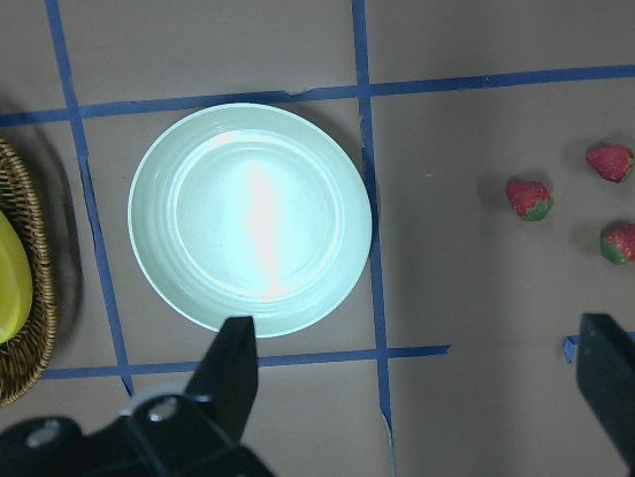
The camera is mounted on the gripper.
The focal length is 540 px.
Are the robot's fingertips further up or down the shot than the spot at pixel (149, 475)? Up.
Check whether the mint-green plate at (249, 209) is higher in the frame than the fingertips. Yes.
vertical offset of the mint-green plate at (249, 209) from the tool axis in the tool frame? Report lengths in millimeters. Down 31 millimeters.
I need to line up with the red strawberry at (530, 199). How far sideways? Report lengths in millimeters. Right 105 millimeters.
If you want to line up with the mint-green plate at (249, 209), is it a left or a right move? Left.
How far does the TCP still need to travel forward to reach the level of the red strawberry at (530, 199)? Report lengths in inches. 11 inches.
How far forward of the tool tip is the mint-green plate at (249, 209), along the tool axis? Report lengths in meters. 0.29 meters.
